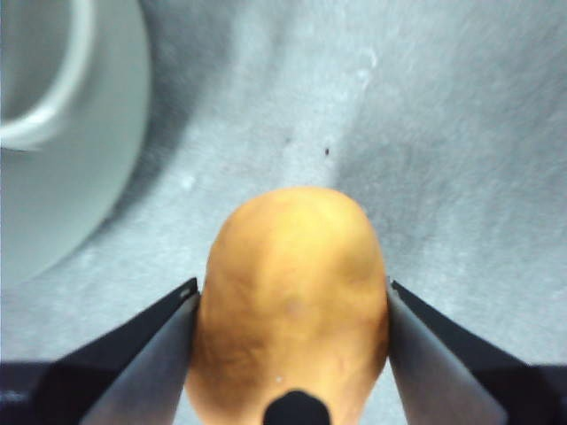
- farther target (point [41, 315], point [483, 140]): point [41, 315]
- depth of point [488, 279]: 221 mm
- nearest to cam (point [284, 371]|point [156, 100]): point [284, 371]
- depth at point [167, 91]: 250 mm
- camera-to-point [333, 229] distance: 102 mm
